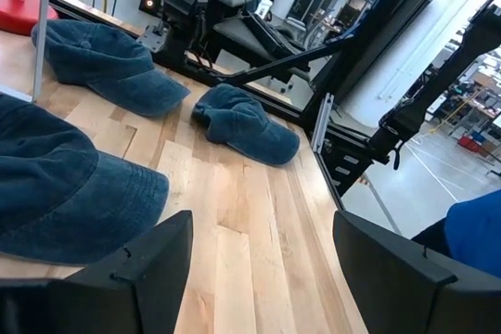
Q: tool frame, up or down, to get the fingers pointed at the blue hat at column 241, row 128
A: down
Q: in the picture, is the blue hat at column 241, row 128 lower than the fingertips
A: no
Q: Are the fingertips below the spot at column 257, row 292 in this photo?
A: no
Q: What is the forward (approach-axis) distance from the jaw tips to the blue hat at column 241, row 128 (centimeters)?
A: 41.7 centimeters
